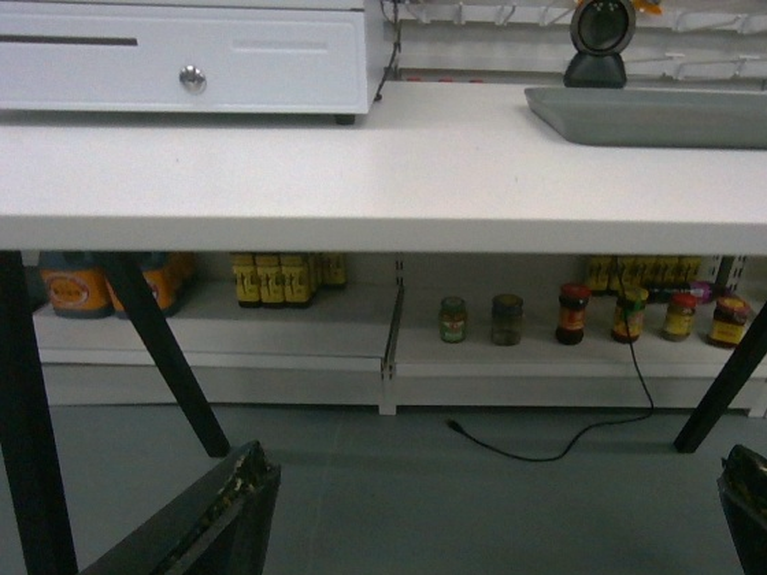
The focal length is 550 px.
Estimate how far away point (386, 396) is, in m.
1.27
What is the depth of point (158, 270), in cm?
127.3
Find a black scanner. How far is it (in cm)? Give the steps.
Position in the image: (600, 36)
Endpoints: (572, 40), (626, 47)
Size in the image = √((626 − 572)² + (47 − 40)²) = 54 px
True size ≈ 8.0 cm
Depth = focal length × true size ÷ size in the image = 550 × 8.0 ÷ 54 = 81.5 cm
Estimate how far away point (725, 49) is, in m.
1.26
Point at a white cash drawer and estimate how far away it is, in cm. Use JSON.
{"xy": [186, 62], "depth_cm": 45.9}
